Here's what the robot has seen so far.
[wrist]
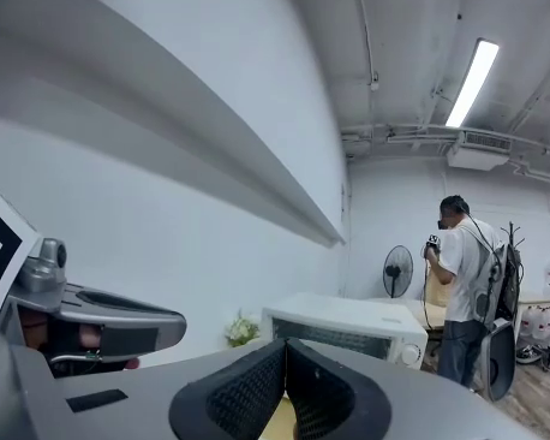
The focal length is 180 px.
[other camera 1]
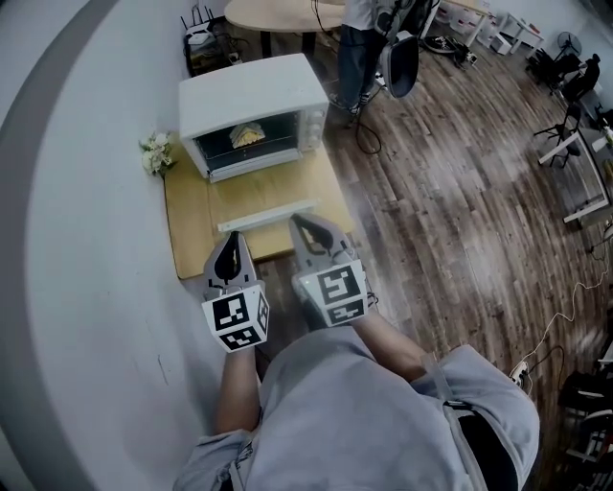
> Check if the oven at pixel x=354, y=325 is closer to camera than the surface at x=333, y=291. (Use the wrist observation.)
yep
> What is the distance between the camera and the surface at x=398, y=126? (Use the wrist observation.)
It's roughly 2295mm from the lens.
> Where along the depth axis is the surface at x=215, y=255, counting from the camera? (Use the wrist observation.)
557mm from the camera.
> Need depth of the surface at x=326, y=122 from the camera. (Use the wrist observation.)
Looks like 1501mm.
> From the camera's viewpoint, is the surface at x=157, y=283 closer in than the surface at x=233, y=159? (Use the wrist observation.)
yep
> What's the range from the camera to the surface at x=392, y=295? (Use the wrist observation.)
Maybe 2282mm.
